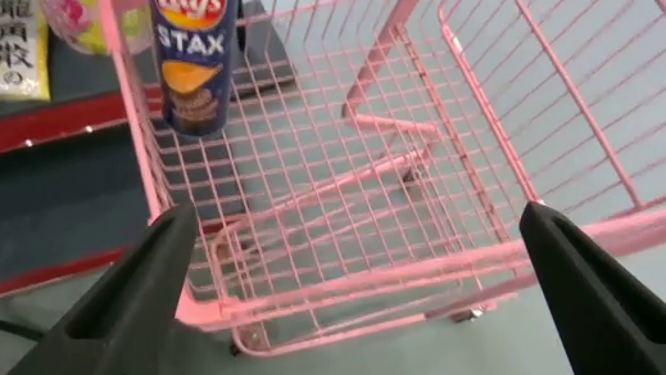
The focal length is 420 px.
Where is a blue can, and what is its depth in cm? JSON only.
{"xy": [194, 64], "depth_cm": 34.1}
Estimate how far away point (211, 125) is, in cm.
41.9
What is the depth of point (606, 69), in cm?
132.5
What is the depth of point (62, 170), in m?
0.920
